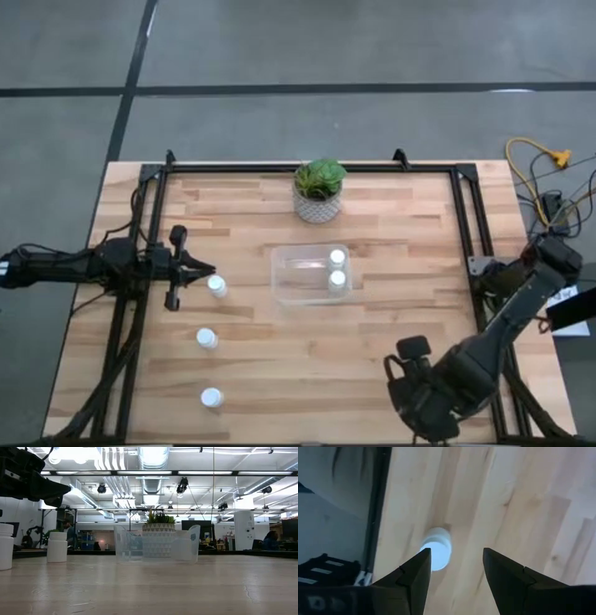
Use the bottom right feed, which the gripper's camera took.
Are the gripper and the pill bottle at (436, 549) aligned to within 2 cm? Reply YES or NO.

NO

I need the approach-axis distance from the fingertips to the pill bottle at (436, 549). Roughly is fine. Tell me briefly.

Looks like 6 cm.

